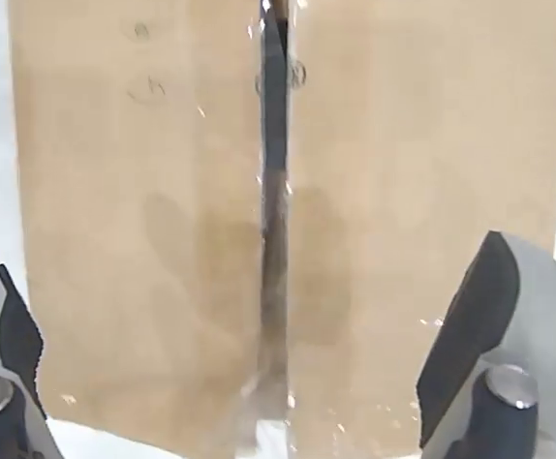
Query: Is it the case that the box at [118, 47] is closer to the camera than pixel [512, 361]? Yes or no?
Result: No.
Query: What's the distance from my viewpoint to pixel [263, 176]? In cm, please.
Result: 19.1 centimeters.
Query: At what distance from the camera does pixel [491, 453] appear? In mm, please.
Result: 68 millimeters.
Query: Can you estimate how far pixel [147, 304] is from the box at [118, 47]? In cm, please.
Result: 11.0 centimeters.
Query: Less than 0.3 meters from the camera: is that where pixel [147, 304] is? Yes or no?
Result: Yes.
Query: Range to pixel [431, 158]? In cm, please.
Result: 19.1 centimeters.
